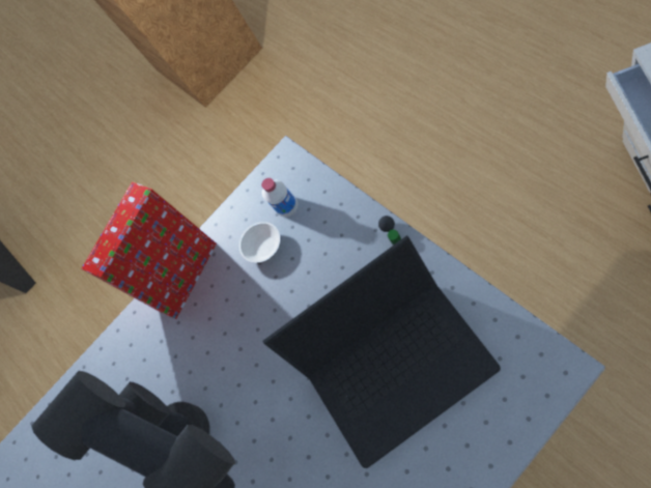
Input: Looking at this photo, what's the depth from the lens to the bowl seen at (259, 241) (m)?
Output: 1.56 metres
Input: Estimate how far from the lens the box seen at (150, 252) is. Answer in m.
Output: 1.42 metres
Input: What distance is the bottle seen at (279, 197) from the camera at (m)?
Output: 1.50 metres
